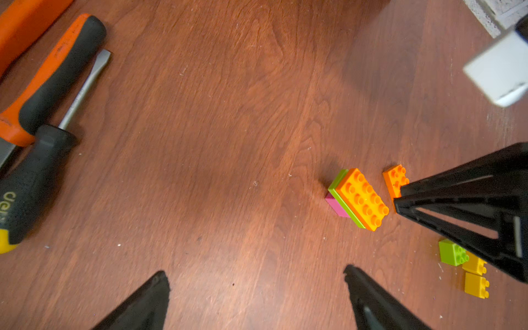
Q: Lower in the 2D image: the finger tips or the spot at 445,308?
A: The spot at 445,308 is lower in the 2D image.
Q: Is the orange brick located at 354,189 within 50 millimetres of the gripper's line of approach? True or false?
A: False
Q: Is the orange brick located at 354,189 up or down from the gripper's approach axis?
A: Move the gripper down.
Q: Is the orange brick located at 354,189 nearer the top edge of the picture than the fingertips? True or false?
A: True.
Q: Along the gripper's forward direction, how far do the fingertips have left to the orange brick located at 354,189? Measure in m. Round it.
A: Still 0.11 metres.
